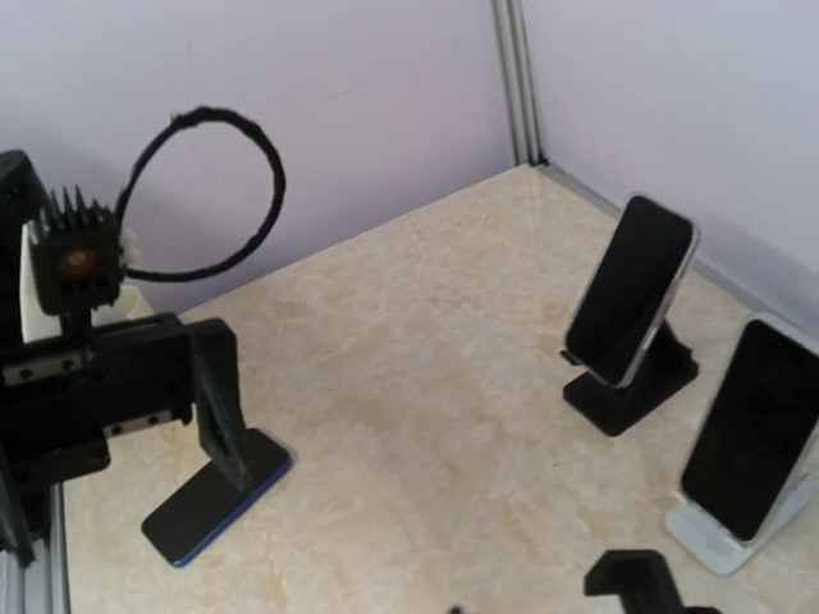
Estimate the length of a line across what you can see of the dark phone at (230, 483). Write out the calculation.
Real size ≈ 14.6 cm
Edges: (157, 549), (276, 443)
Size in the image = sqrt((276 - 157)^2 + (549 - 443)^2) = 159 px
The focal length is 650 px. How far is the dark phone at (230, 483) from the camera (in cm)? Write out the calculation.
Depth = focal length * real size / size in the image = 650 * 14.6 / 159 = 59.7 cm
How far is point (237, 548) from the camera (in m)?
0.532
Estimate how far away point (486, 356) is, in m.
0.648
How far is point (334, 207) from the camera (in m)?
0.900
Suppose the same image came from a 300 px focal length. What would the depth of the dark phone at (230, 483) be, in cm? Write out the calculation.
Depth = focal length * real size / size in the image = 300 * 14.6 / 159 = 27.5 cm
